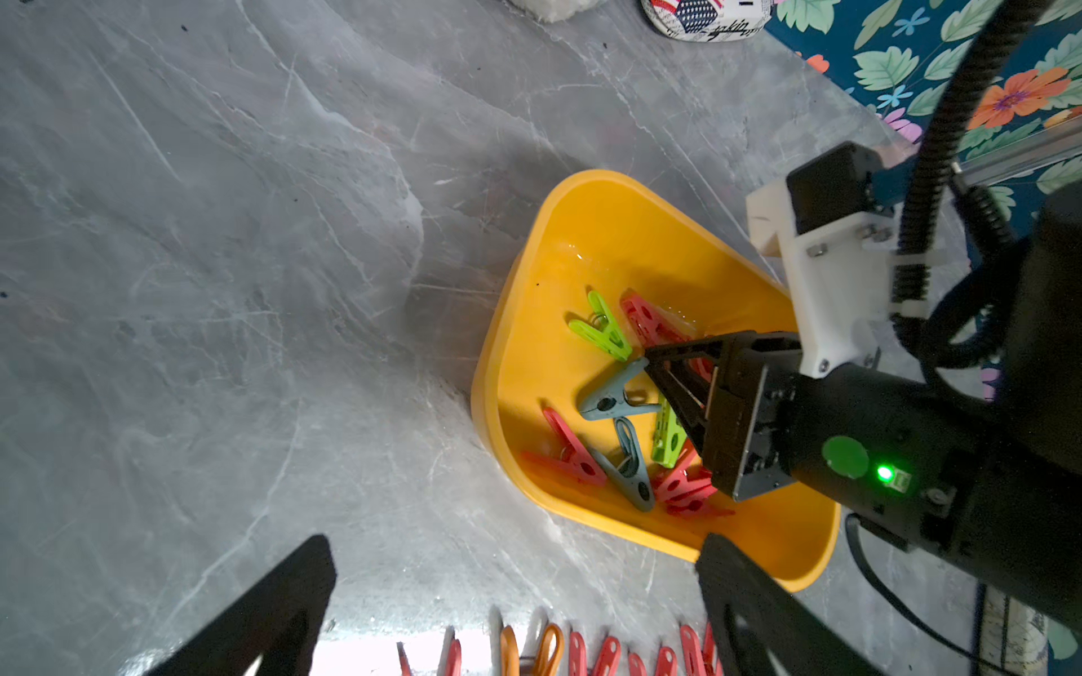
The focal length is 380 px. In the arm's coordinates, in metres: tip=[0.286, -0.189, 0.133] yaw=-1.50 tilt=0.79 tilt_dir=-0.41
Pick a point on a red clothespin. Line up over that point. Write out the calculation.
Red clothespin: at (576, 461)
Going straight down, the gripper lands at: (428, 487)
Gap right in the image: about 0.084 m
Gap up in the image: about 0.010 m
Image right, in the arm's axes = (cos(yaw), sin(yaw)) = (cos(-1.50), sin(-1.50)) = (0.071, -0.997)
Image up, in the arm's axes = (-sin(yaw), cos(yaw)) = (0.997, 0.071)
Move = gap right * image right + gap up * image up = 0.084 * (0.071, -0.997) + 0.010 * (0.997, 0.071) = (0.016, -0.083) m
Target = tip + move = (0.286, -0.189) + (0.016, -0.083) = (0.302, -0.272) m
Length of the move = sqrt(0.016^2 + (-0.083)^2) = 0.085 m
Lined up before moving (within 0.02 m)? 0.085 >= 0.02, so no
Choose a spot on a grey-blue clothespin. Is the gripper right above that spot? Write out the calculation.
Grey-blue clothespin: at (606, 402)
Going straight down, the gripper lands at: (428, 487)
Gap right in the image: about 0.106 m
Gap up in the image: about 0.044 m
Image right, in the arm's axes = (cos(yaw), sin(yaw)) = (cos(-1.50), sin(-1.50)) = (0.071, -0.997)
Image up, in the arm's axes = (-sin(yaw), cos(yaw)) = (0.997, 0.071)
Move = gap right * image right + gap up * image up = 0.106 * (0.071, -0.997) + 0.044 * (0.997, 0.071) = (0.051, -0.103) m
Target = tip + move = (0.286, -0.189) + (0.051, -0.103) = (0.337, -0.292) m
Length of the move = sqrt(0.051^2 + (-0.103)^2) = 0.115 m
Lined up (within 0.02 m)? 0.115 >= 0.02, so no
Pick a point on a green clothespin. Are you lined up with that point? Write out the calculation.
Green clothespin: at (599, 332)
Going straight down, the gripper lands at: (428, 487)
Gap right in the image: about 0.101 m
Gap up in the image: about 0.085 m
Image right, in the arm's axes = (cos(yaw), sin(yaw)) = (cos(-1.50), sin(-1.50)) = (0.071, -0.997)
Image up, in the arm's axes = (-sin(yaw), cos(yaw)) = (0.997, 0.071)
Move = gap right * image right + gap up * image up = 0.101 * (0.071, -0.997) + 0.085 * (0.997, 0.071) = (0.092, -0.095) m
Target = tip + move = (0.286, -0.189) + (0.092, -0.095) = (0.378, -0.284) m
Length of the move = sqrt(0.092^2 + (-0.095)^2) = 0.132 m
Lined up (within 0.02 m)? 0.132 >= 0.02, so no
